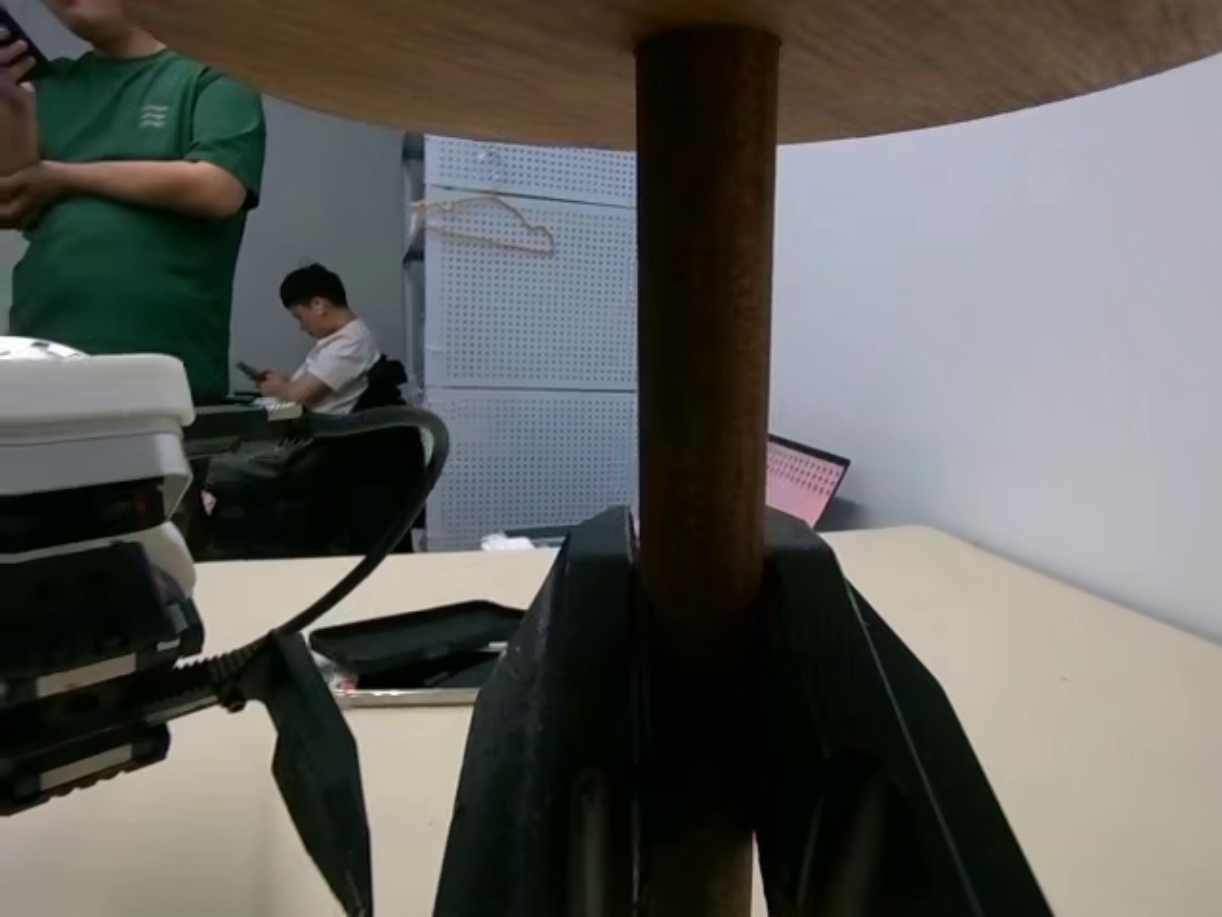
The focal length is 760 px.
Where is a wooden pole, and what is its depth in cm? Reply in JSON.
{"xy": [707, 81], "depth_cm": 6.7}
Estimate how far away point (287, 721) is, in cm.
18.5
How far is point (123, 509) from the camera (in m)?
0.16
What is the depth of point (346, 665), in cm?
45.5
